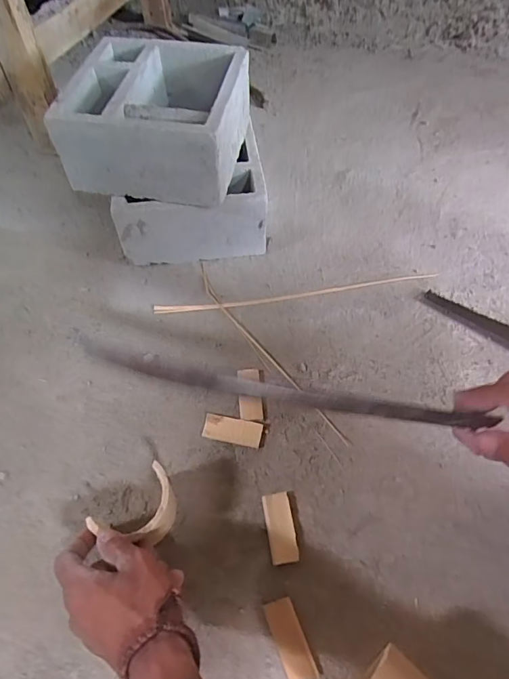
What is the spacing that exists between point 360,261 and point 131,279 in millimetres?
324

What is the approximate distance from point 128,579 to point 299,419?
0.809ft

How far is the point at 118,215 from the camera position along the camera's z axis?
0.56 metres

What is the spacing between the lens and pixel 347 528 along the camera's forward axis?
439 millimetres

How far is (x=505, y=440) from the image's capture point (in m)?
0.33

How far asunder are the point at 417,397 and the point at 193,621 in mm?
330

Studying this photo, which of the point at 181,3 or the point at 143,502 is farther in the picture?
the point at 181,3

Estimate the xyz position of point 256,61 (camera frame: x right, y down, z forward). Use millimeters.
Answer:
(3, -559, 889)

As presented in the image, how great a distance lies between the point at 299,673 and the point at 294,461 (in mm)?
183

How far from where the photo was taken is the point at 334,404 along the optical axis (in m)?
0.51

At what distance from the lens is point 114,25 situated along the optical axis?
3.319 ft

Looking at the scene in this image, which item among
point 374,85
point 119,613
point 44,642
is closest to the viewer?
point 119,613

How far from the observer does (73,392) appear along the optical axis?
52.5cm

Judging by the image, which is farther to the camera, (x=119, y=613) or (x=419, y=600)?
(x=419, y=600)

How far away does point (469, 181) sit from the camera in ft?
2.35

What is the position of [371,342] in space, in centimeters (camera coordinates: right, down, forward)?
(14.7, 0.4, 55.4)

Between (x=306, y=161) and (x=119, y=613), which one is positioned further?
(x=306, y=161)

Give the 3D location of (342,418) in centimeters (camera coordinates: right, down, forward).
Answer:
(9.9, 8.9, 50.1)

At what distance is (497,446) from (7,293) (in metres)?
0.60

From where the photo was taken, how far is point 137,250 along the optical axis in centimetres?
60.5

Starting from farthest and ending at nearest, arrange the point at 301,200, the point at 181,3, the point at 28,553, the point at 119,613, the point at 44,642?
the point at 181,3, the point at 301,200, the point at 28,553, the point at 44,642, the point at 119,613

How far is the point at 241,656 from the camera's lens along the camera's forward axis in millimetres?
384

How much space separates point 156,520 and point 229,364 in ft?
0.67
